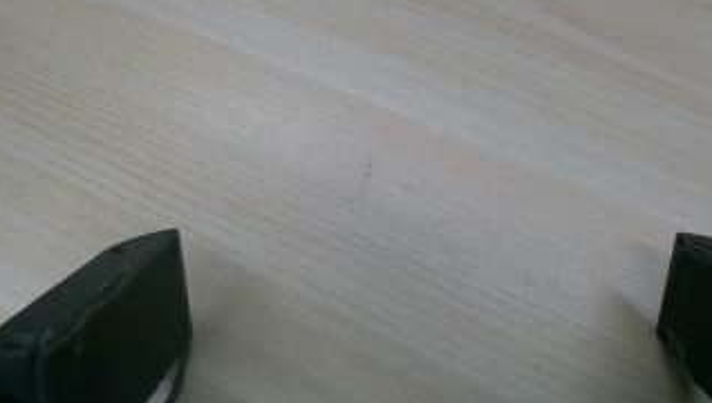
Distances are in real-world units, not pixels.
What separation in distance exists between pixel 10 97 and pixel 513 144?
129 millimetres

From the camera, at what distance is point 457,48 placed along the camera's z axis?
0.437 ft

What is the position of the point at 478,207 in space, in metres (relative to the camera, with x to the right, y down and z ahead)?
(0.028, 0.001, 0.110)

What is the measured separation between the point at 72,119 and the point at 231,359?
0.249 feet

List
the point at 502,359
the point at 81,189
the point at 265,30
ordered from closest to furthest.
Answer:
the point at 502,359
the point at 81,189
the point at 265,30

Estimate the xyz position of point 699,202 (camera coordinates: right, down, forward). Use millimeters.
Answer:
(79, 0, 108)

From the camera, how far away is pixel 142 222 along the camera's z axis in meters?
0.11

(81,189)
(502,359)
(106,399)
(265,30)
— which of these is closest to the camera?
(106,399)

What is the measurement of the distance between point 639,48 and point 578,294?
3.02 inches

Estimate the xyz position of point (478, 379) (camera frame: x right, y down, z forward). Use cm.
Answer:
(2.4, 3.4, 9.2)

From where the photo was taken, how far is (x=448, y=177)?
0.372 feet

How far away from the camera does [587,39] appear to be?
13.3cm

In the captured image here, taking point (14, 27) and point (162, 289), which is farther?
point (14, 27)

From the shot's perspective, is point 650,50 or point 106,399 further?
point 650,50

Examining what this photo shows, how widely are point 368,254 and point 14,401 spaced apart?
66 millimetres

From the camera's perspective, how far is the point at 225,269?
10.5cm

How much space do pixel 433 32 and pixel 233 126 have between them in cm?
6.1

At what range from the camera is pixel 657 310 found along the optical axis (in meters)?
0.10

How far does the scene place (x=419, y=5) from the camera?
142mm

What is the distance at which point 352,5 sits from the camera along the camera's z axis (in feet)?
0.47

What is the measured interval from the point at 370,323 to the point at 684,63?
0.362 ft

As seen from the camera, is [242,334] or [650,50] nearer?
[242,334]

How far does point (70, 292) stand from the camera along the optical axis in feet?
0.21
